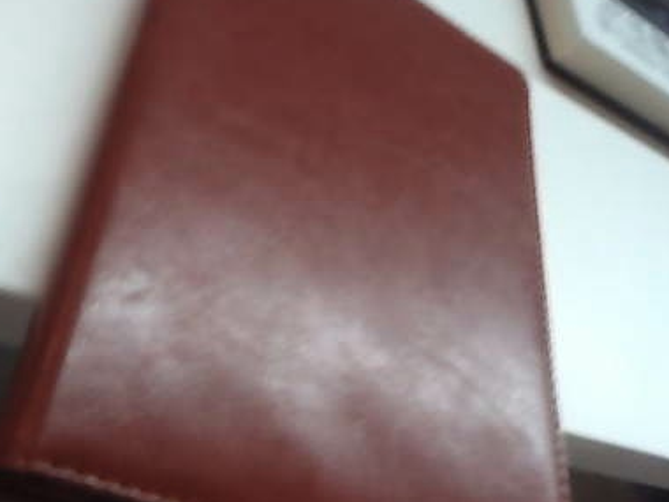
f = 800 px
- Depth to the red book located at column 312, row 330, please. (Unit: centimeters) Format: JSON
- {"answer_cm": 18.9}
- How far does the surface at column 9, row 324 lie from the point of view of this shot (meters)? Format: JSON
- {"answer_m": 0.180}
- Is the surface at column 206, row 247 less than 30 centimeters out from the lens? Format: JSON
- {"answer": true}
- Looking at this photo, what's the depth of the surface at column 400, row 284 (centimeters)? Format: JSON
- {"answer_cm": 21.7}
